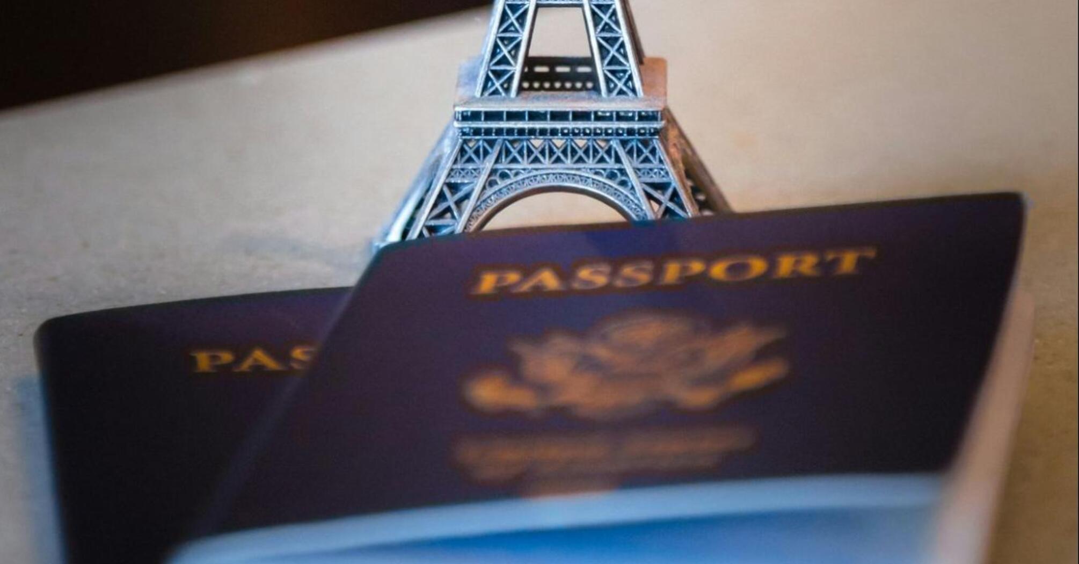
- Whats the length of the gold eagle emblem
(Unit: cm)
- Roughly 4.2 cm
- Camera distance of the gold eagle emblem (cm)?
- Roughly 23.8 cm
- Length of the gold 'passport' text at x=670, y=272 (cm)?
- Roughly 5.6 cm
